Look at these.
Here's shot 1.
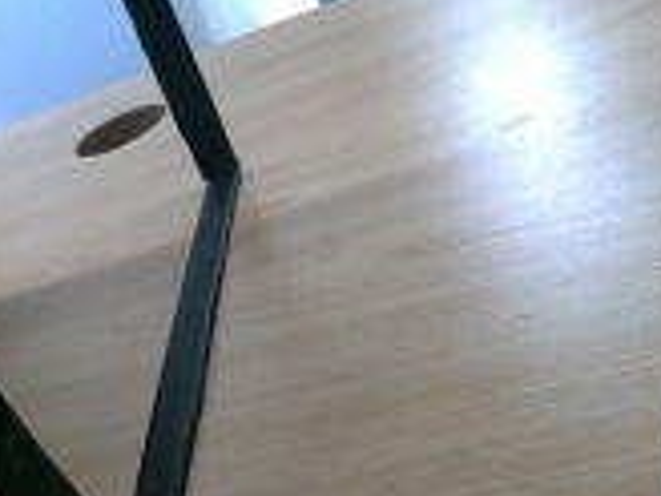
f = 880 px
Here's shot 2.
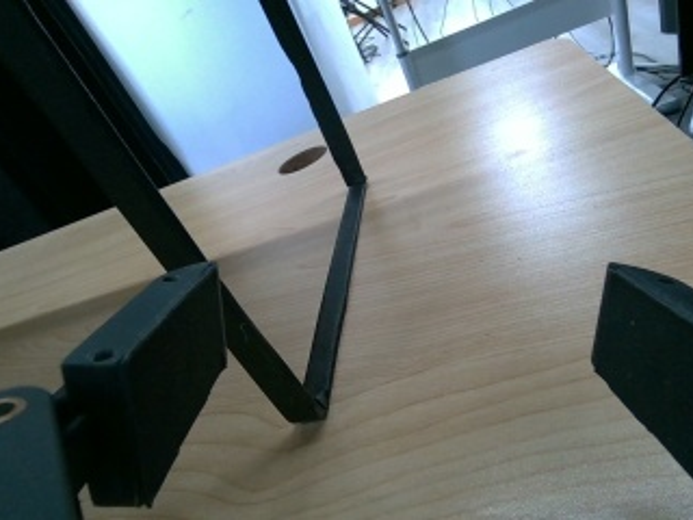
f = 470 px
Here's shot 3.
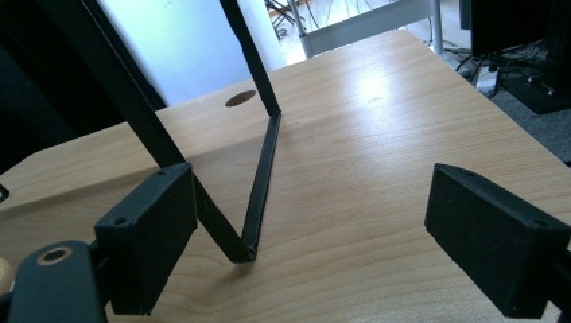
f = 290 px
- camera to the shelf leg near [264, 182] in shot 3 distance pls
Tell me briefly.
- Looks like 23.0 cm.
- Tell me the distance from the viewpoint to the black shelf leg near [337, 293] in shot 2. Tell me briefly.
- Close to 23.3 cm.
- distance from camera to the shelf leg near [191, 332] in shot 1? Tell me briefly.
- Close to 24.5 cm.
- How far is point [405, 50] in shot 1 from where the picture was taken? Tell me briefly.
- 38.0 cm, roughly.
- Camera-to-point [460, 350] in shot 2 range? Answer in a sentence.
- That's 17.3 cm.
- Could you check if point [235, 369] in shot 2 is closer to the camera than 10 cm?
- no
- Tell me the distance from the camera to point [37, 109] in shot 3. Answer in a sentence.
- I'd estimate 133.9 cm.
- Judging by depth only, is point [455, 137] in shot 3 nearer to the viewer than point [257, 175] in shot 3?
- yes
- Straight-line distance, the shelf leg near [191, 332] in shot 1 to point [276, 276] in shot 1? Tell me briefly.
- Somewhere around 3.2 cm.
